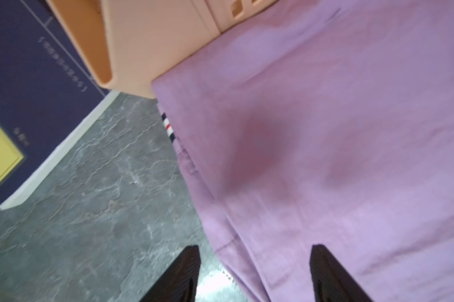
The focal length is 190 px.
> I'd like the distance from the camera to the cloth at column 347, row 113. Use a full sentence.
In camera coordinates, the cloth at column 347, row 113 has a depth of 11.6 cm.
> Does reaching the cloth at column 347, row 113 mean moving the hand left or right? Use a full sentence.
To reach the cloth at column 347, row 113, the hand has to go right.
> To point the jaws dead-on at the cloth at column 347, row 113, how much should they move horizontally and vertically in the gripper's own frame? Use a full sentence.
The alignment correction needed for the cloth at column 347, row 113 in gripper coordinates is 5.6 cm right and 5.5 cm up.
